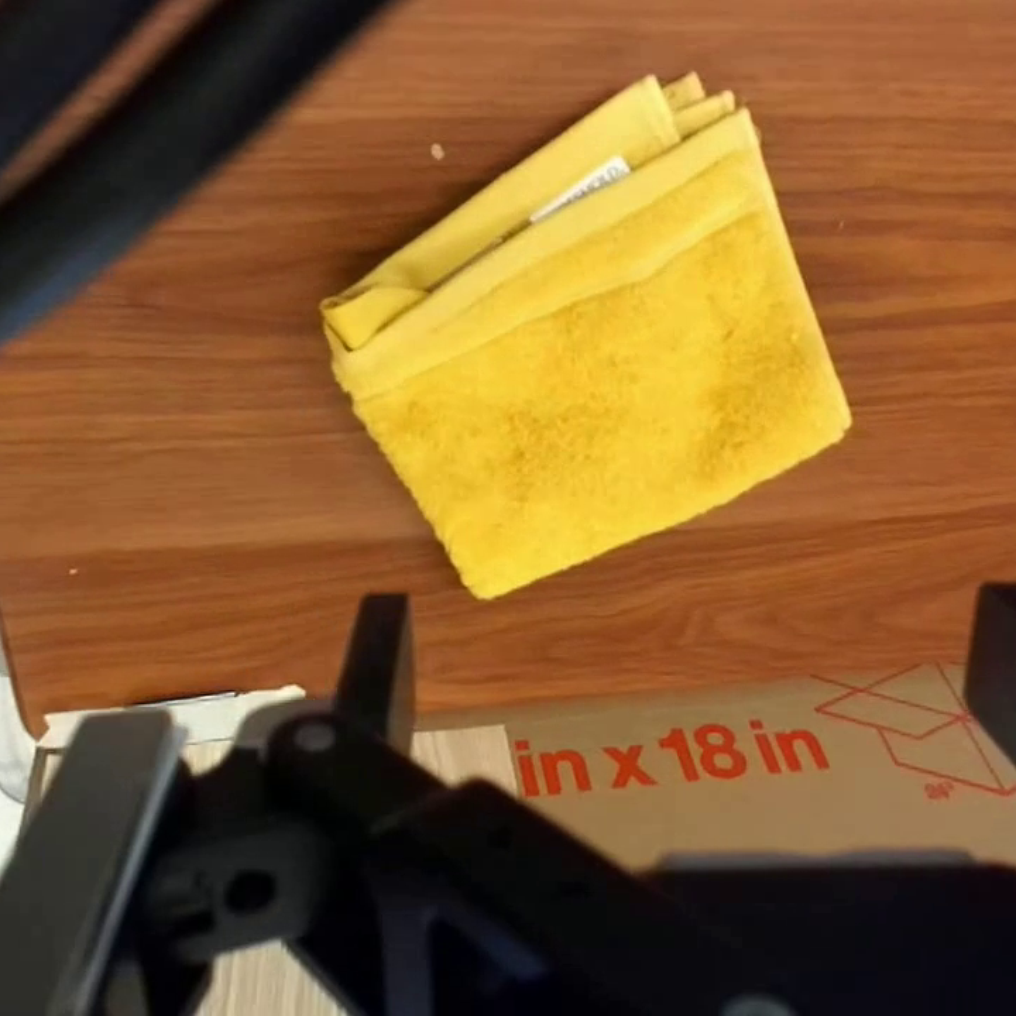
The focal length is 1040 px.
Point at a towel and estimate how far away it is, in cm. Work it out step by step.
Position in the image: (589, 376)
Edges: (384, 452), (784, 237)
Span in the image = sqrt((784 - 384)^2 + (452 - 237)^2) = 454 px
Physical span: about 18.8 cm
Distance = focal length * physical span / span in the image = 1040 * 18.8 / 454 = 43.1 cm
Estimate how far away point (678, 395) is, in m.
0.450
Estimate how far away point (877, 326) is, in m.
0.473
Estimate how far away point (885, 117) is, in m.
0.425
